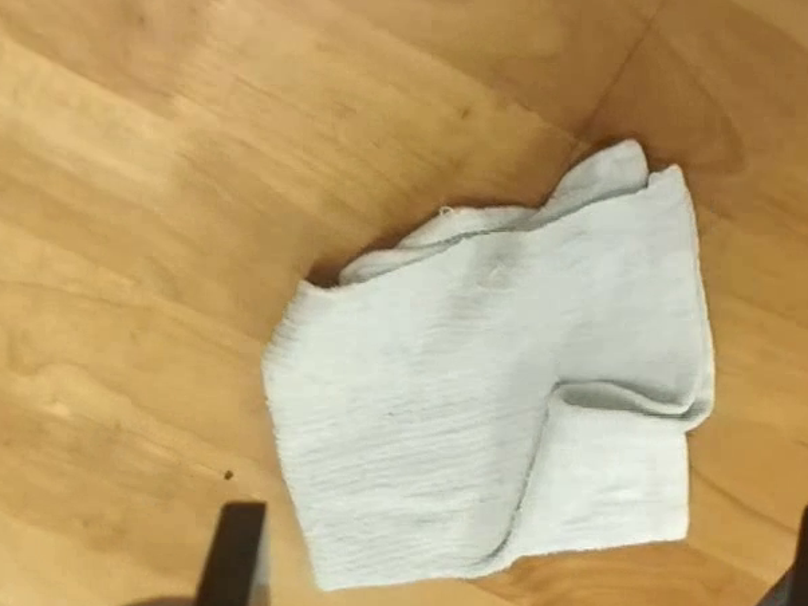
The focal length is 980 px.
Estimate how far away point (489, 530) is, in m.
0.504
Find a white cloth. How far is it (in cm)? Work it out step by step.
Pixel: (491, 377)
Edges: (271, 411), (707, 330)
Size in the image = sqrt((707 - 271)^2 + (411 - 330)^2) = 443 px
True size: about 20.7 cm
Distance from the camera = focal length * true size / size in the image = 980 * 20.7 / 443 = 45.8 cm
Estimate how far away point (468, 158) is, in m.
0.437
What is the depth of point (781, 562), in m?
0.534
